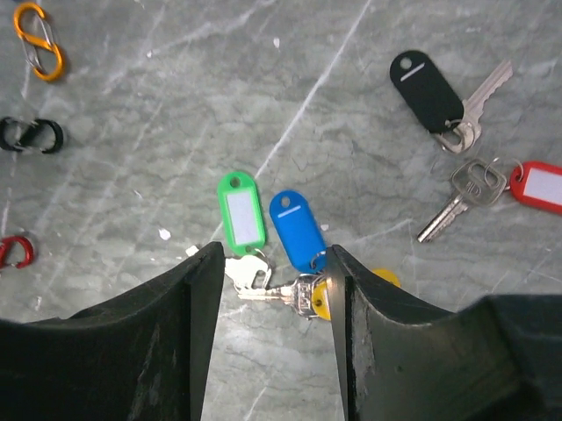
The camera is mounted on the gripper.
If this photo were mirrored horizontally, on which side of the gripper would the red-tagged key seen at column 540, row 186 appear, right or left?
Answer: left
If you counted objects on each side of the photo's vertical midline, which side's count, left or right, would include the red-tagged key seen at column 540, row 186?
Answer: right
To increase the gap between the green tag seen at column 240, row 210 and the black-tagged key seen at column 427, row 79 by moving only the green tag seen at column 240, row 210, do I sweep it right or left in the image?
Answer: left
Which answer, right or left, is the true side of the gripper where the black-tagged key seen at column 427, row 79 sits in the camera view?
Answer: right
